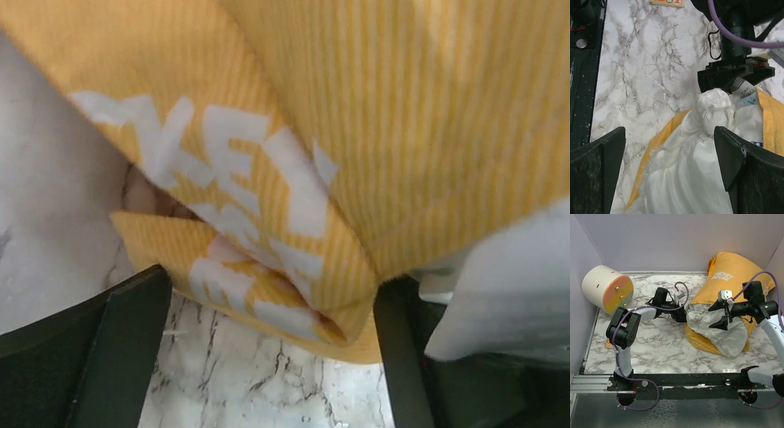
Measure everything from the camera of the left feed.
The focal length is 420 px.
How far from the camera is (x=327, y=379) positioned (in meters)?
0.24

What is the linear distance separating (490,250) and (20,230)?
0.17 metres

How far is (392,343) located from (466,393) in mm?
49

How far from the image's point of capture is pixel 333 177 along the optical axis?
0.09 meters

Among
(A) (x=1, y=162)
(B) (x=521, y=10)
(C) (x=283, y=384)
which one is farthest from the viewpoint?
(C) (x=283, y=384)

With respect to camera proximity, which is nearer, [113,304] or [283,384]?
[113,304]

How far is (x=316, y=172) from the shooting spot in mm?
94

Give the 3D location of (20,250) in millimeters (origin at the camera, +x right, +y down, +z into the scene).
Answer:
(-107, 15, 168)

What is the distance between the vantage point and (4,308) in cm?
16.1

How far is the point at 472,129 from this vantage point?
69 millimetres

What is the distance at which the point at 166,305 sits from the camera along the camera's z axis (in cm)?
14.2

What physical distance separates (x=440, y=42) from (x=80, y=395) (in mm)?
94

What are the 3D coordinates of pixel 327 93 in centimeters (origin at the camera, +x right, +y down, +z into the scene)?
(0.8, -2.3, 7.9)

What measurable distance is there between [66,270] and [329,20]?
155 mm

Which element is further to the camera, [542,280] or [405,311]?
[405,311]

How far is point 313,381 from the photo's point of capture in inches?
9.18

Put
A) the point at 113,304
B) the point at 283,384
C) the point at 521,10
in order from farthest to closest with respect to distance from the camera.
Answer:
the point at 283,384 > the point at 113,304 > the point at 521,10

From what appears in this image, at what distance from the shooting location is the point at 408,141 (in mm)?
75

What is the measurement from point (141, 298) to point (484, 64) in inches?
4.03

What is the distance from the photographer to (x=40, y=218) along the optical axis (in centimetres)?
17.4

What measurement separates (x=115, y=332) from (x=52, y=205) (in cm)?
10.2

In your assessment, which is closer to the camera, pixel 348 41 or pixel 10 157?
pixel 348 41

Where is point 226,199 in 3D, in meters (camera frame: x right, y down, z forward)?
(-0.016, -0.004, 0.112)
